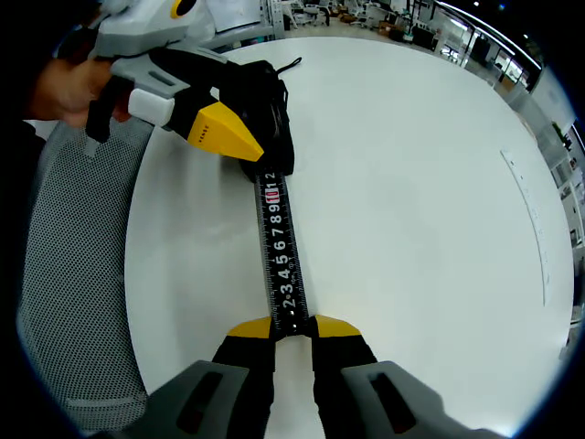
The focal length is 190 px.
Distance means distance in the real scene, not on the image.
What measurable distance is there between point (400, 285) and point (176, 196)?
216mm

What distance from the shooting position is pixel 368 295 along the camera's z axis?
126 mm

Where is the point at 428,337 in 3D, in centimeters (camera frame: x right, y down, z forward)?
(10.7, 9.0, 10.9)

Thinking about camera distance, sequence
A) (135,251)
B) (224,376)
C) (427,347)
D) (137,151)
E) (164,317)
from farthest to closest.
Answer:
1. (137,151)
2. (135,251)
3. (164,317)
4. (427,347)
5. (224,376)

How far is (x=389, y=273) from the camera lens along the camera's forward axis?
5.10 inches

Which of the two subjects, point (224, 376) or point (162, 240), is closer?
point (224, 376)

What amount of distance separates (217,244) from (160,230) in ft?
0.23

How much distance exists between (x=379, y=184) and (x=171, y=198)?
0.654 feet

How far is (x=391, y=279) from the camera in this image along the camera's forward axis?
12.8 centimetres

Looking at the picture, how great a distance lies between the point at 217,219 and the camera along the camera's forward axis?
153 millimetres

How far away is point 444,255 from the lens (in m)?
0.13

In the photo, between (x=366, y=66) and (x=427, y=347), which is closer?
(x=427, y=347)

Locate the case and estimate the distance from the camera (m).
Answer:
[266,111], 0.111 m

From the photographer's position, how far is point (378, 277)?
0.425 ft

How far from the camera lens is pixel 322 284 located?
13.1cm

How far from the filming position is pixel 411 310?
118 millimetres

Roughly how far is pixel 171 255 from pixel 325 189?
0.15 m

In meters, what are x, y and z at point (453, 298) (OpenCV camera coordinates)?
(0.137, 0.063, 0.116)

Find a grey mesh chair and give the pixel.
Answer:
[74, 293]
